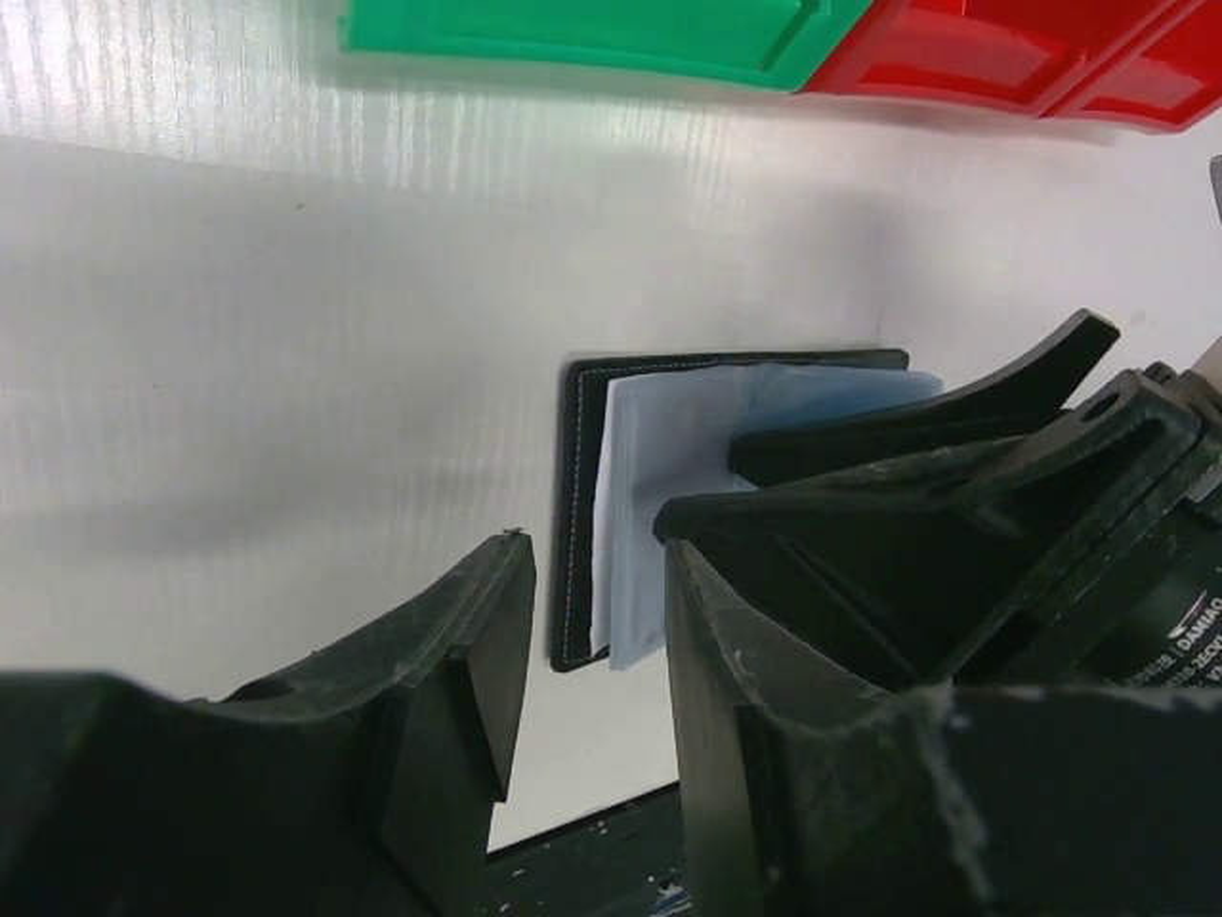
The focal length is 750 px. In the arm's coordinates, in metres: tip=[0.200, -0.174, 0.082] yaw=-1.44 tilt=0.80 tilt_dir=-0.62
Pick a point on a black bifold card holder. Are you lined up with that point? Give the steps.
Black bifold card holder: at (587, 377)
Going straight down, the gripper lands at: (440, 453)
Error right in the picture ≈ 0.046 m
Error up in the picture ≈ 0.016 m
Picture right, in the arm's axes = (cos(yaw), sin(yaw)) = (cos(-1.44), sin(-1.44)) = (0.130, -0.991)
Picture up, in the arm's axes = (-sin(yaw), cos(yaw)) = (0.991, 0.130)
Move = error right × picture right + error up × picture up = 0.046 × (0.130, -0.991) + 0.016 × (0.991, 0.130) = (0.022, -0.044) m
Goal = tip + move = (0.200, -0.174) + (0.022, -0.044) = (0.222, -0.218) m
Length of the move = √(0.022² + (-0.044)²) = 0.049 m
Lined up (within 0.02 m)? 0.049 ≥ 0.02, so no
